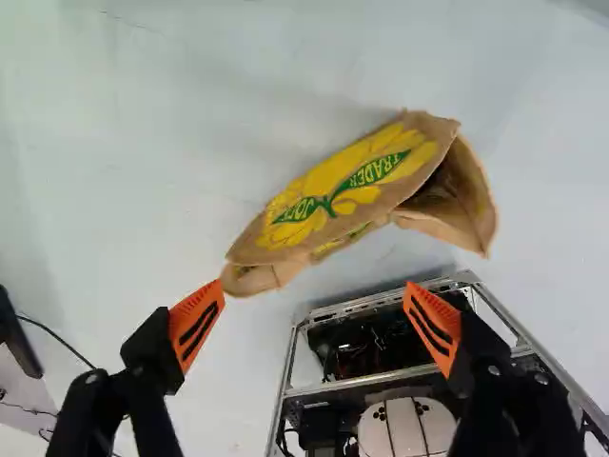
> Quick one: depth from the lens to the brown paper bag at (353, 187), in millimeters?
around 390 millimeters
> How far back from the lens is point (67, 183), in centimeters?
around 68.8 centimeters
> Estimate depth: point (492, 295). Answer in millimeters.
around 544 millimeters
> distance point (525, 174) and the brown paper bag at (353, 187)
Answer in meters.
around 0.545 meters
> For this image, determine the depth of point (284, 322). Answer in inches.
around 34.1 inches
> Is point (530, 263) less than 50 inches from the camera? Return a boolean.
true
